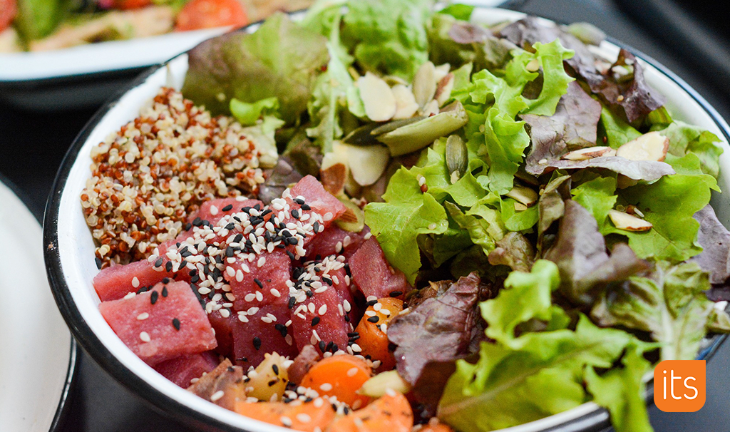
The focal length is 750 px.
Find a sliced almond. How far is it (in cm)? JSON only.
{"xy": [384, 384], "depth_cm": 19.3}
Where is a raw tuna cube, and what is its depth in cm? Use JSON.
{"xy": [161, 322], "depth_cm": 20.4}
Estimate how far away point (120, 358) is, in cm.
19.0
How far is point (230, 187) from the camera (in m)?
0.256
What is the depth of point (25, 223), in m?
0.269
